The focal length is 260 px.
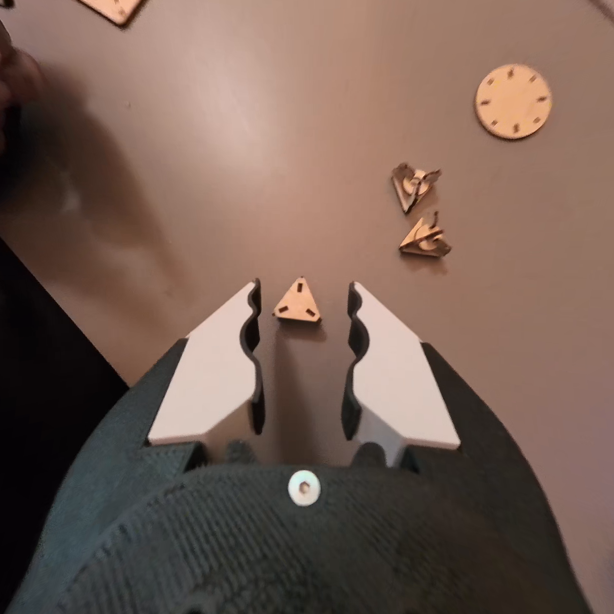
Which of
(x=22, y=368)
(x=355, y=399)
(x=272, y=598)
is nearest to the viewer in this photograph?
(x=272, y=598)

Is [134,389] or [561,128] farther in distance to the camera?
[561,128]

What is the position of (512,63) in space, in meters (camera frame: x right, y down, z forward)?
(0.151, -0.179, 0.194)

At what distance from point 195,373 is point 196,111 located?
20.4 cm

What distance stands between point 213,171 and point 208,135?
27mm

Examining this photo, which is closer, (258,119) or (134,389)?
(134,389)

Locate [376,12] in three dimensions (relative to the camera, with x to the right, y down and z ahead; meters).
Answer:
(0.052, -0.219, 0.195)

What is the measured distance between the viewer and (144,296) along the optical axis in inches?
7.31

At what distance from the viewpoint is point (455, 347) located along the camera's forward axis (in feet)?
0.606

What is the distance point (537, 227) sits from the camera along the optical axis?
188 millimetres

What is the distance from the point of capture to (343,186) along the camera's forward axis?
19.0 centimetres

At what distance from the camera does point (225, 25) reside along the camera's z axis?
0.194 m

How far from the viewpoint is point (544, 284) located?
187 mm

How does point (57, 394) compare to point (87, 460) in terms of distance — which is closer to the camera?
point (87, 460)

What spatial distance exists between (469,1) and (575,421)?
0.313 meters

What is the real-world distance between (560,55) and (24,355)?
1.412ft

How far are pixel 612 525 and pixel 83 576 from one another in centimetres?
29.6

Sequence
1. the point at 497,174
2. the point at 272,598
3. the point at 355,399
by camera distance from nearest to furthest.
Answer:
the point at 272,598 < the point at 355,399 < the point at 497,174

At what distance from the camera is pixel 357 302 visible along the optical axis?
0.118m

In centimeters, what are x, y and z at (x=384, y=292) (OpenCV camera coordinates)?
(5.5, -1.0, 18.7)

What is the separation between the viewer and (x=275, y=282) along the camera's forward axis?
0.187m

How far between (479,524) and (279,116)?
9.24 inches

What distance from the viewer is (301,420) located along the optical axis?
182 mm
